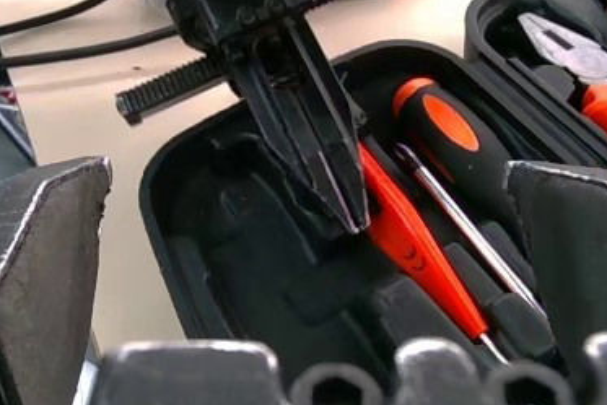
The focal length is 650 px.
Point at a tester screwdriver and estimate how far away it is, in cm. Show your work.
Pixel: (401, 243)
Edge pixels: (404, 273), (440, 248)
Size in the image = √((440 - 404)² + (273 - 248)²) = 44 px
True size ≈ 1.4 cm
Distance from the camera = focal length × true size / size in the image = 650 × 1.4 / 44 = 20.7 cm
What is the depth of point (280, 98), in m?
0.217
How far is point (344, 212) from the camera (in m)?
0.217
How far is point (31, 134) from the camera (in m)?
0.292
